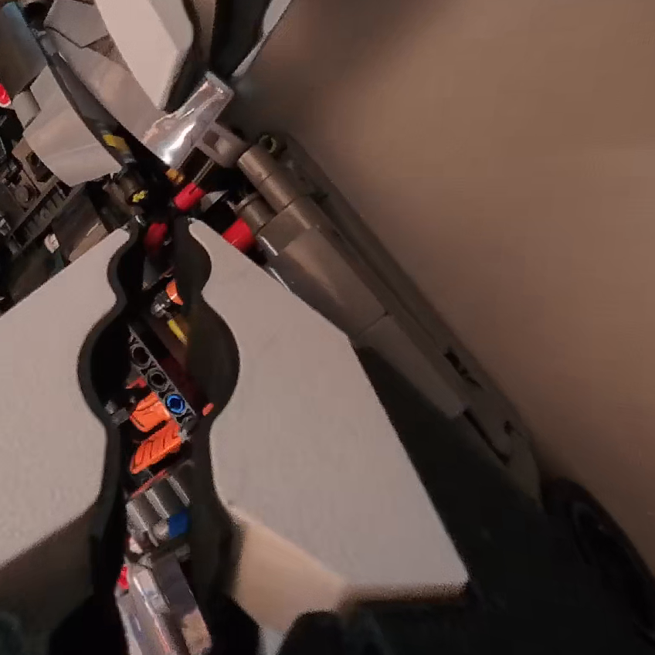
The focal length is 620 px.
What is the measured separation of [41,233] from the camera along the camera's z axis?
15.1 centimetres

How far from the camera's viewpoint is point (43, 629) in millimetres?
67

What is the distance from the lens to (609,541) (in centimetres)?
17.5

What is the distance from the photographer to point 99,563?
0.069m

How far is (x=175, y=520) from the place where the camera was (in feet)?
0.485

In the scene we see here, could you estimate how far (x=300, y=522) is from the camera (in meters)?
0.072

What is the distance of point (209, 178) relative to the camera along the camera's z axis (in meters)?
0.143

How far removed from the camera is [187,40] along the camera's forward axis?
0.108m

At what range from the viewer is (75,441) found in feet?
0.243
